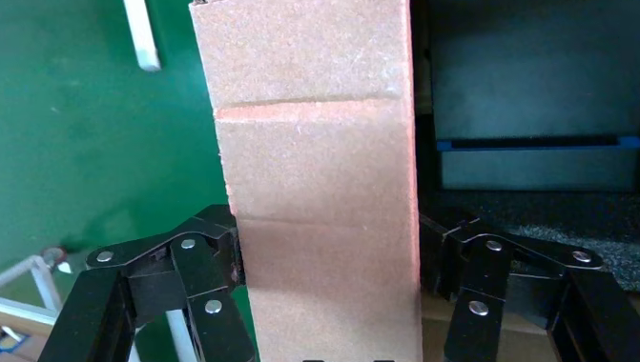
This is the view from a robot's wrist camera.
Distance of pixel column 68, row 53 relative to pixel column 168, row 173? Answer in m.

about 0.486 metres

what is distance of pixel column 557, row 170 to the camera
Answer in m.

about 0.375 metres

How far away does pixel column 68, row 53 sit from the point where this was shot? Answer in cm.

about 124.3 centimetres

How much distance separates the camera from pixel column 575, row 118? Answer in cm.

about 37.4 centimetres

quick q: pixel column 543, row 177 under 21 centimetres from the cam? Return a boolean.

false

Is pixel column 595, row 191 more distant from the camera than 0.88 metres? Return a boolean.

false

